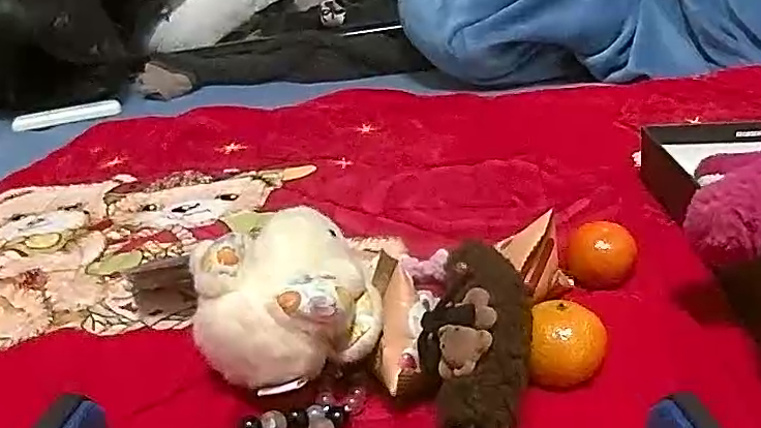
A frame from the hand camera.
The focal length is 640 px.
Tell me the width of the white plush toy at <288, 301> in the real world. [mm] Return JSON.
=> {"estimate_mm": 73}
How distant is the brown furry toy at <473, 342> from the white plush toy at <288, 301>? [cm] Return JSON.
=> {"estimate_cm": 6.7}
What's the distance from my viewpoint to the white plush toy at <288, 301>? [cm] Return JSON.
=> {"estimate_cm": 22.8}
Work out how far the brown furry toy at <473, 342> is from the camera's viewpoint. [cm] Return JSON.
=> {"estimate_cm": 22.0}
